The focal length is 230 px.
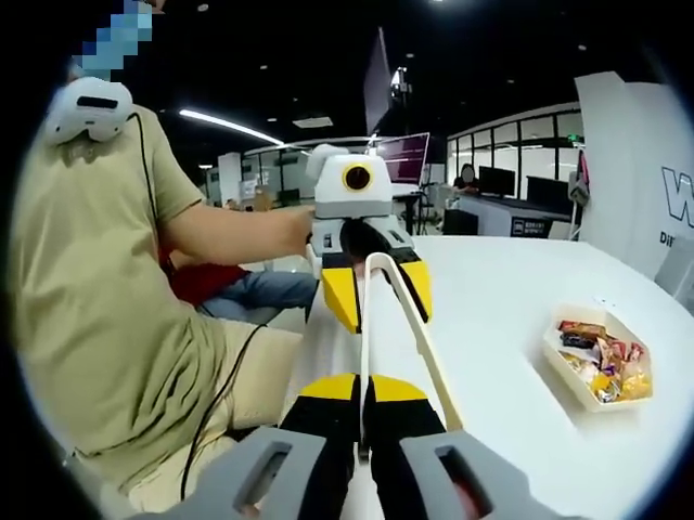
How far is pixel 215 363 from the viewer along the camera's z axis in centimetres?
27.3

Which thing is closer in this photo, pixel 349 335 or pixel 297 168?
pixel 349 335

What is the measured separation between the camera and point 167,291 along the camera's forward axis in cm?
23.8

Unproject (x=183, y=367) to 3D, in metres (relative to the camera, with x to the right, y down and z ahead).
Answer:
(-0.230, 0.126, 0.211)

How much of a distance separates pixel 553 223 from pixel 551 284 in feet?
7.204

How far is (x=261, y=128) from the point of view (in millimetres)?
4042

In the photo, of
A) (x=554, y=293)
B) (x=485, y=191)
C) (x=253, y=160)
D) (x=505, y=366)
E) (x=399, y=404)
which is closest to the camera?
(x=399, y=404)

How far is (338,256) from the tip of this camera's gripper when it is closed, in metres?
0.086

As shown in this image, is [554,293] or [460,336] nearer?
[460,336]

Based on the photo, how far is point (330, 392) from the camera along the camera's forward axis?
0.293 feet

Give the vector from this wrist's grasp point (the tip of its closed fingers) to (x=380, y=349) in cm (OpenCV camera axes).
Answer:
(1.1, 3.7, 13.1)

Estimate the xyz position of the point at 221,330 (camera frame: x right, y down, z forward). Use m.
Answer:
(-0.247, 0.106, 0.342)

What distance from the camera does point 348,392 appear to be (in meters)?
0.090

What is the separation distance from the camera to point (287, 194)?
4.760 m

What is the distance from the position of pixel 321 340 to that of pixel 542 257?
0.659 meters

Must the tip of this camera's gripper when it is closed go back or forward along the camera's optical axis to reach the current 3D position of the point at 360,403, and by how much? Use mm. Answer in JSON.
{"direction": "back", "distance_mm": 36}

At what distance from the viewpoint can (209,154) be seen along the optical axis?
394.3 centimetres

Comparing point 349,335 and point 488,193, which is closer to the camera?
point 349,335

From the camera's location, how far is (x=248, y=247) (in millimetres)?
302

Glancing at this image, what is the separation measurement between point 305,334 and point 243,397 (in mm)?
159

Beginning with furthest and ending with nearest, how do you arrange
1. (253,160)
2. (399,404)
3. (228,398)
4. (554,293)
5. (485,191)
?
(253,160)
(485,191)
(554,293)
(228,398)
(399,404)

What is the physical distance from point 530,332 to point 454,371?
14.7 centimetres

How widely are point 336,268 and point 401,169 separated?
0.875 meters

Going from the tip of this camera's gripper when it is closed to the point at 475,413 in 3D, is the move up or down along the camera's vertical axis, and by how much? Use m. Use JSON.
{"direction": "down", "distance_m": 0.076}

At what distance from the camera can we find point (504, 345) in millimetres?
240

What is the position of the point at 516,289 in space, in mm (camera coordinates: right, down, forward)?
(300, 36, 366)

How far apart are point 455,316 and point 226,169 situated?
18.867 feet
